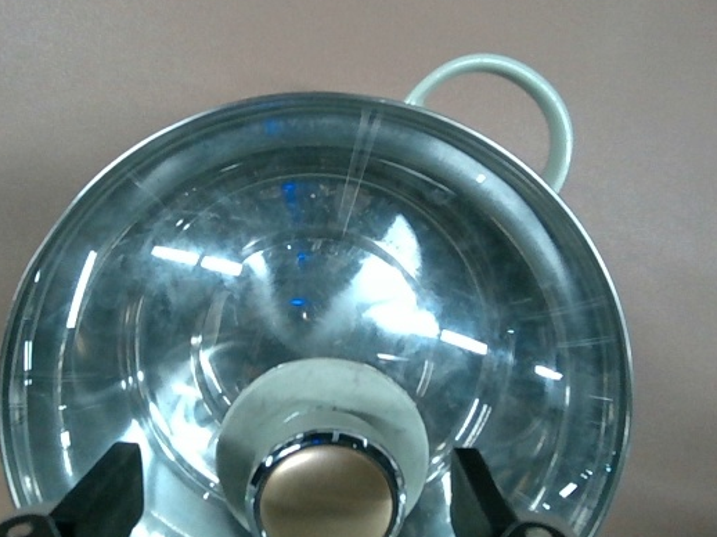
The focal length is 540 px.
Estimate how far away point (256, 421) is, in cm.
15.4
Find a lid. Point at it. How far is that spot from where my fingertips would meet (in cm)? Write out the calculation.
Where the fingertips would meet: at (297, 475), depth ≈ 16.4 cm
Lid: at (276, 231), depth ≈ 26.8 cm
Forward = object depth − fingertip depth = 26.8 − 16.4 = 10.4 cm
Right of the fingertips ≈ -1.7 cm
Down from the fingertips ≈ -8.3 cm
Total distance = √(forward² + right² + down²) = √(10.4² + (-1.7)² + (-8.3)²) = 13.4 cm
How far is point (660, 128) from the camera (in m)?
0.330
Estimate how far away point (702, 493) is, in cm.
36.5
